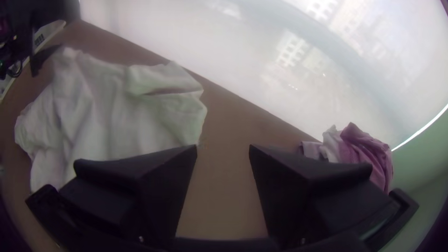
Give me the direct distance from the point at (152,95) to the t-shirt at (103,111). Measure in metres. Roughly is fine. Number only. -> 0.11
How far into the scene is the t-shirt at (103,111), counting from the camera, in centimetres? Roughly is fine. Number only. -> 25
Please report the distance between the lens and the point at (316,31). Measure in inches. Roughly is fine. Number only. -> 12
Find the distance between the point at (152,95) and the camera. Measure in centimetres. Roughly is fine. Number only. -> 29
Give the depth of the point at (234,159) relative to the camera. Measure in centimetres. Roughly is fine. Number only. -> 30
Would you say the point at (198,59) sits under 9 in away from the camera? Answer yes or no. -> No
